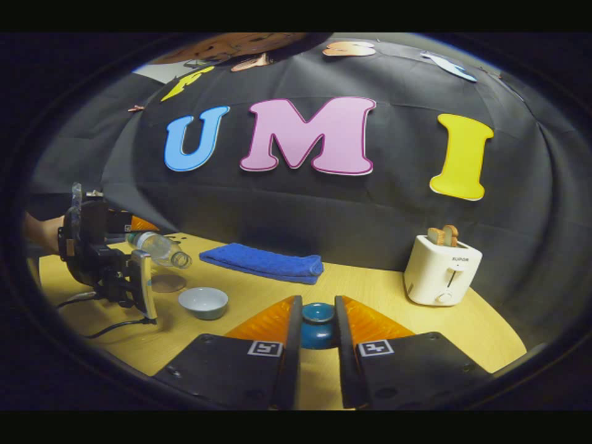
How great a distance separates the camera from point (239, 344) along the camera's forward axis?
0.06 m

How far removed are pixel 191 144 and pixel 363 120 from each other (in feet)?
2.01

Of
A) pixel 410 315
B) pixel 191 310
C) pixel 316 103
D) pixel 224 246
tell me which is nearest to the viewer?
pixel 191 310

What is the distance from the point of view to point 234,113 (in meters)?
0.49

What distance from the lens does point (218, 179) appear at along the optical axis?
1.921 feet

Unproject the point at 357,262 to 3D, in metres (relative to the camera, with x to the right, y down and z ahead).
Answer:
(0.180, 0.134, 0.525)

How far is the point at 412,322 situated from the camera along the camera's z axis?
23.3 cm

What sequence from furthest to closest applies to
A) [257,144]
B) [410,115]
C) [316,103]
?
[257,144], [316,103], [410,115]

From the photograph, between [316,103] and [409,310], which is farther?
[316,103]

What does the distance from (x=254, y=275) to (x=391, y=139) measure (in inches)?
20.93

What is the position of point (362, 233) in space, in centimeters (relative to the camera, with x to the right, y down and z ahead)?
(18.0, 3.3, 49.1)

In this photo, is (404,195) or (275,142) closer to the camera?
(404,195)

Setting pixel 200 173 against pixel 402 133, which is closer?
pixel 402 133

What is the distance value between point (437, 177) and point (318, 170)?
0.33 m

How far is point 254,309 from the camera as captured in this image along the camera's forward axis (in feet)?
0.96

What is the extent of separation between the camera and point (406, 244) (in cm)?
45.2

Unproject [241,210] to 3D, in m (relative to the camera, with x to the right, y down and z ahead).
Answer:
(-0.179, -0.046, 0.594)

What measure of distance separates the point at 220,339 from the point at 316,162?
1.579ft

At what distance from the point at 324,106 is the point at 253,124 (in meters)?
0.22

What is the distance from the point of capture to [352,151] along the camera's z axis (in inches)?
17.01

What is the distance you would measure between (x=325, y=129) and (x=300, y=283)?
45.1cm

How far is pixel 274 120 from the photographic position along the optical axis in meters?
0.47

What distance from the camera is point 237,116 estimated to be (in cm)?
49.5
